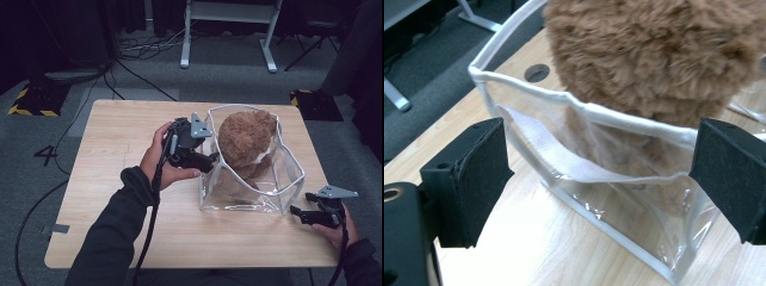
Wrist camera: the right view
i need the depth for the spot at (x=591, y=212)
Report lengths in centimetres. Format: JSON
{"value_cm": 31.9}

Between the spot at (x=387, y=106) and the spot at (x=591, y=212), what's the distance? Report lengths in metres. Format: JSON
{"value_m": 1.763}

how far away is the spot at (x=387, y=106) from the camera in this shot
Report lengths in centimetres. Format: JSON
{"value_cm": 161.4}

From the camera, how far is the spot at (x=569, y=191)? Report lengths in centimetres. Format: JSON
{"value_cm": 34.2}

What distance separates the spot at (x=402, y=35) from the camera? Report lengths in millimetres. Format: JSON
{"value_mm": 1893}

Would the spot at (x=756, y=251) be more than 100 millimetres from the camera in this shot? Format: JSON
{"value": true}

